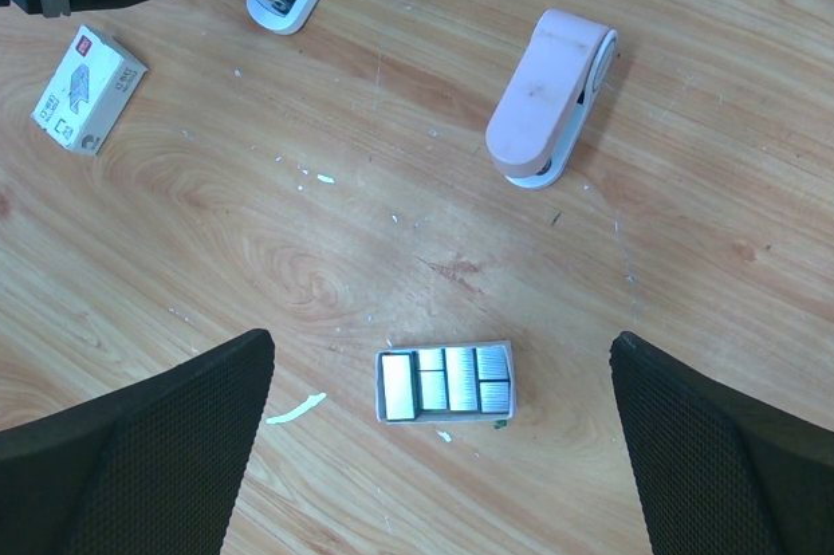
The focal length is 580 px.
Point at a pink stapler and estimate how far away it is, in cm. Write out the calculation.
Position in the image: (541, 115)
Endpoints: (510, 180), (585, 19)
Size in the image = sqrt((585 - 510)^2 + (180 - 19)^2) = 178 px
True size ≈ 6.3 cm
Distance from the camera = focal length * true size / size in the image = 580 * 6.3 / 178 = 20.5 cm
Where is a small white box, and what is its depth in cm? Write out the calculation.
Position in the image: (98, 75)
Endpoints: (58, 142), (117, 43)
Size in the image = sqrt((117 - 58)^2 + (142 - 43)^2) = 115 px
True size ≈ 5.7 cm
Distance from the camera = focal length * true size / size in the image = 580 * 5.7 / 115 = 28.7 cm
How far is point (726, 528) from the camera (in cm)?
8.5
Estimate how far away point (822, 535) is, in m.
0.062
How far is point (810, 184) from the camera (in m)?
0.210
